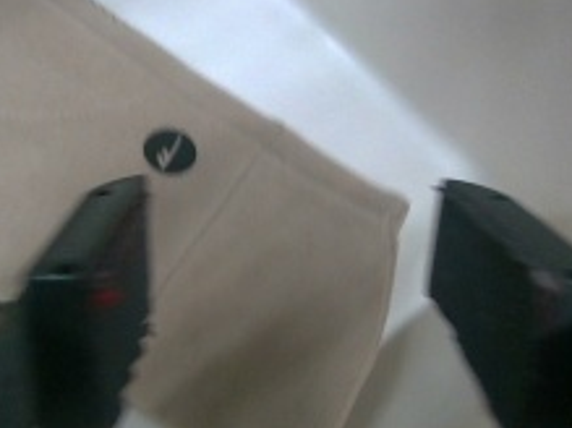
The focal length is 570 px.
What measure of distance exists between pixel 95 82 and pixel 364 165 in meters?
0.090

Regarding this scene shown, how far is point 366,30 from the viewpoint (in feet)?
0.652

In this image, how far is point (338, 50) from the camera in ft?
0.680

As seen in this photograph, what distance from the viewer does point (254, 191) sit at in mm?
160

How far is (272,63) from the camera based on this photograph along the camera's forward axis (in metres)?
0.203

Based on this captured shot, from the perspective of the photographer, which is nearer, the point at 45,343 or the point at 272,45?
the point at 45,343

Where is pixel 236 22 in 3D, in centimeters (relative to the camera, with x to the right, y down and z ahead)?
(-1.9, -7.1, 20.8)

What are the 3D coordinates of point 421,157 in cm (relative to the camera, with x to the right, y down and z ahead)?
(4.6, -1.9, 19.7)

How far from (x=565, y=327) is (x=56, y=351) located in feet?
0.210

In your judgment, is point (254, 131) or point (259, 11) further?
point (259, 11)

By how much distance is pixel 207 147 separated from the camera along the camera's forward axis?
0.162m

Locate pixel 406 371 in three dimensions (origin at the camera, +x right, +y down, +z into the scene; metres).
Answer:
(0.035, 0.047, 0.172)

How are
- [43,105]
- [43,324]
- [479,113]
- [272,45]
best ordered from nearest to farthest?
[43,324], [43,105], [479,113], [272,45]

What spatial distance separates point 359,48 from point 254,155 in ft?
0.224

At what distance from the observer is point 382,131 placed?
0.199 m

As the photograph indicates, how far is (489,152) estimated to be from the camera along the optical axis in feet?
0.620

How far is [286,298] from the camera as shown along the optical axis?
0.152 m

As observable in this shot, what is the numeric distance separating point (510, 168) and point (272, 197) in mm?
80

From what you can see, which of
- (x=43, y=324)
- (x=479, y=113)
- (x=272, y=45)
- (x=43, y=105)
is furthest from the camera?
(x=272, y=45)

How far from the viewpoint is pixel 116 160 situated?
0.151 m

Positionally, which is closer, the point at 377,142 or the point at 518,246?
the point at 518,246
